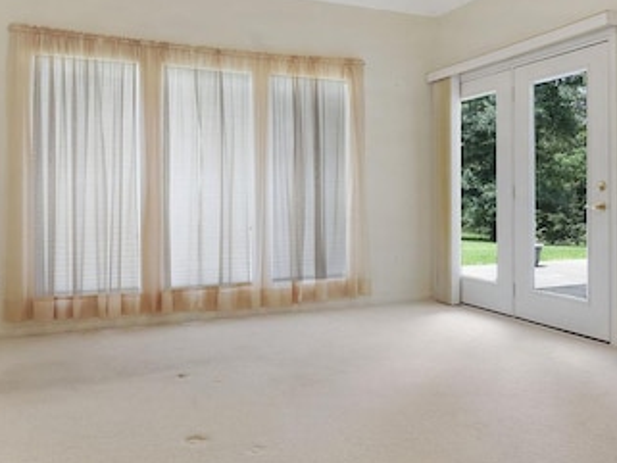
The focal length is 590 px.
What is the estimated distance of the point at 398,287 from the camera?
556 centimetres

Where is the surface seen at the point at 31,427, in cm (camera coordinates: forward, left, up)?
(273, 123, -86)

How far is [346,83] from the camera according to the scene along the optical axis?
5.20 metres

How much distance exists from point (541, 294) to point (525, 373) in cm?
133

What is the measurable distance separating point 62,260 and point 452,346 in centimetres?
285

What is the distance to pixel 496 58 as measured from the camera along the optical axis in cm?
462

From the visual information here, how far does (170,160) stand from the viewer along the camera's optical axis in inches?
183

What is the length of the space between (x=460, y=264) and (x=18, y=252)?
3663 mm

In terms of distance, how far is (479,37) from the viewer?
496 cm

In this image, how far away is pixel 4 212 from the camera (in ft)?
14.0

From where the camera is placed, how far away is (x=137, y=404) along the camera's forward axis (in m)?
3.00

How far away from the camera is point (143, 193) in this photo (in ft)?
14.9

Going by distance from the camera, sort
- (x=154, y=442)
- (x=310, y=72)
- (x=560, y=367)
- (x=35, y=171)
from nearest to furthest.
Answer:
(x=154, y=442)
(x=560, y=367)
(x=35, y=171)
(x=310, y=72)

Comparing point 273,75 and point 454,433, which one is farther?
point 273,75

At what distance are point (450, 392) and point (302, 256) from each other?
7.42 ft

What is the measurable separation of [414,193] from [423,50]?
4.56 ft

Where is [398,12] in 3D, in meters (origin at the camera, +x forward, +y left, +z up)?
(5.40, -0.86, 2.09)

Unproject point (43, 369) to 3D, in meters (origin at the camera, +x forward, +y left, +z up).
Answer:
(3.59, 1.56, -0.80)

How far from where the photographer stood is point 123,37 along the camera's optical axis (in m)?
4.47

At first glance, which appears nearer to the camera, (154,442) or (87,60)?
(154,442)

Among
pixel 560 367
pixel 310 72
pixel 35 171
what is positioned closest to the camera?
pixel 560 367

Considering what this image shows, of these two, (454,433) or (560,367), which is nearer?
(454,433)

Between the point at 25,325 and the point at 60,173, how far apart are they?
3.68 feet
